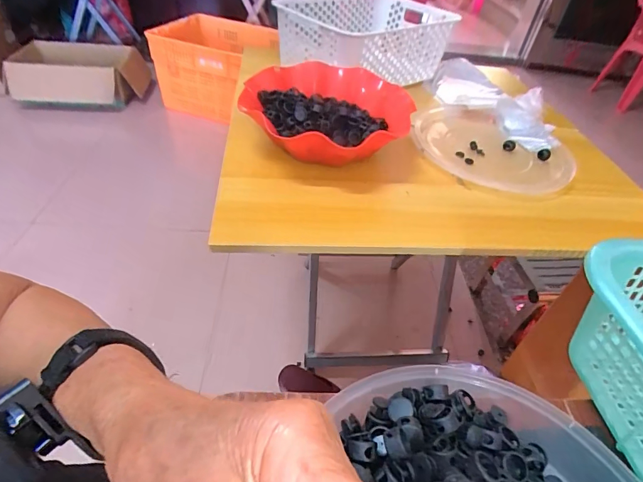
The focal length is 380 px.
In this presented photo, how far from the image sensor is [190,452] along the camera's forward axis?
0.13m

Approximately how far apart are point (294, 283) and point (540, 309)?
666mm

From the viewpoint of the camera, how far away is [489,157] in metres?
0.59

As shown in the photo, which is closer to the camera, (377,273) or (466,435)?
(466,435)

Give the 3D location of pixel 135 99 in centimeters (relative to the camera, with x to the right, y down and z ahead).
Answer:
(-78.2, -59.7, 161.5)

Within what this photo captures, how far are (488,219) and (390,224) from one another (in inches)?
4.94

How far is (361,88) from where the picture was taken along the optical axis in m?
0.61

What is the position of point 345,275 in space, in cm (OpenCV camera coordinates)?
(7.2, 10.2, 113.7)

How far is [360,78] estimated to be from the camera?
0.61 metres

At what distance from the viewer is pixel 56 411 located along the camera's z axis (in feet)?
0.61

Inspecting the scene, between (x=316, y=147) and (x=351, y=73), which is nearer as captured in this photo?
(x=316, y=147)

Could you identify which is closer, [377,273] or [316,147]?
[316,147]

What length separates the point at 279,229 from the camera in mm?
410

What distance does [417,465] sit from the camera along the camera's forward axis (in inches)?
8.44

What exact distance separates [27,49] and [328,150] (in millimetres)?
1612

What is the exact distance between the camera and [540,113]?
661 mm

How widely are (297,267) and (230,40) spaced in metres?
1.21

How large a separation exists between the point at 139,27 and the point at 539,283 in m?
1.96

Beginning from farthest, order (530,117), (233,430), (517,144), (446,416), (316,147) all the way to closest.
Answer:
1. (530,117)
2. (517,144)
3. (316,147)
4. (446,416)
5. (233,430)

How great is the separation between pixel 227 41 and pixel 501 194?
5.418 feet

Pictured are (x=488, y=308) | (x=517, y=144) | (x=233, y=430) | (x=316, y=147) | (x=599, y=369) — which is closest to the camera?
(x=233, y=430)

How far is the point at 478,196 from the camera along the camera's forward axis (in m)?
0.51

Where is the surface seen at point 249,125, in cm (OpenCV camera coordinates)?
(-9.9, -15.9, 53.0)
